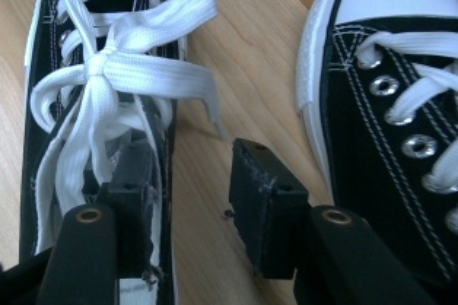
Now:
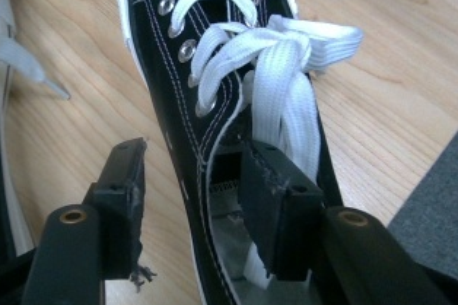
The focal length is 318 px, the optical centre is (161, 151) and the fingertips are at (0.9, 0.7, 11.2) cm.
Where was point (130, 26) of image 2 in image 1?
[319, 92]
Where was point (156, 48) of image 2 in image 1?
[364, 128]
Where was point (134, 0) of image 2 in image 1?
[331, 67]
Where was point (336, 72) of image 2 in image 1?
out of view
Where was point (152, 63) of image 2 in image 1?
[351, 139]
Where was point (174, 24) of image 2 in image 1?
[398, 111]
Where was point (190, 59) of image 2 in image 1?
[427, 158]
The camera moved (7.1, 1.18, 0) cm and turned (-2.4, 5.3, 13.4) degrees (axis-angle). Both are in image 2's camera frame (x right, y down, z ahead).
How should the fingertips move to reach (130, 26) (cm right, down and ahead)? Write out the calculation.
Same point in image 1: (319, 92)
Lens distortion: small
Without the rotation = (319, 92) rotated by (2.4, -5.3, -13.4) degrees = (267, 50)
Shift in x = 267 − 130 = 137 px
Pixels from centre = 267 − 161 = 106 px
Depth = (focal length × move right − pixels from centre × move ahead) ÷ shift = (318 × 7.1 − 106 × 0) ÷ 137 = (2257.8 − 0) ÷ 137 = 2257.8 ÷ 137 = 16.5 cm
Right of the camera = (x − centre x) × depth ÷ focal length = (130 − 161) × 16.5 ÷ 318 = -1.6 cm
Down from the camera = (y − centre y) × depth ÷ focal length = (26 − 151) × 16.5 ÷ 318 = -6.5 cm
Offset = (right, down, depth) − fingertips = (-1.6, -6.5, 16.5) − (0.9, 0.7, 11.2) = (-2.5, -7.2, 5.3) cm
Would closing now pinch that exact spot? no
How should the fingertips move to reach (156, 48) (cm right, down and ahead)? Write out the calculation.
Same point in image 1: (364, 128)
Lens distortion: small
Without the rotation = (364, 128) rotated by (2.4, -5.3, -13.4) degrees = (315, 75)
Shift in x = 315 − 156 = 159 px
Pixels from centre = 315 − 161 = 154 px
Depth = (focal length × move right − pixels from centre × move ahead) ÷ shift = (318 × 7.1 − 154 × 0) ÷ 159 = (2257.8 − 0) ÷ 159 = 2257.8 ÷ 159 = 14.2 cm
Right of the camera = (x − centre x) × depth ÷ focal length = (156 − 161) × 14.2 ÷ 318 = -0.2 cm
Down from the camera = (y − centre y) × depth ÷ focal length = (48 − 151) × 14.2 ÷ 318 = -4.6 cm
Offset = (right, down, depth) − fingertips = (-0.2, -4.6, 14.2) − (0.9, 0.7, 11.2) = (-1.1, -5.3, 3.0) cm
Would closing now pinch that exact spot? no
